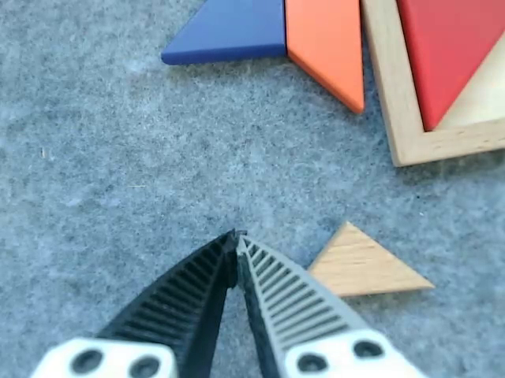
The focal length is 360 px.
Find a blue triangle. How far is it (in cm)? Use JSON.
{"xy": [229, 29], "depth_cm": 12.6}
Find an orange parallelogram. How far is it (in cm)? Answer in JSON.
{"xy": [323, 29], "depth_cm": 12.0}
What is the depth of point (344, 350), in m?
0.074
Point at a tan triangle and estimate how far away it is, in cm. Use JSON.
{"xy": [353, 265], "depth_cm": 11.6}
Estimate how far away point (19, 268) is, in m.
0.139
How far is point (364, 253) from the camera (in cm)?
11.6
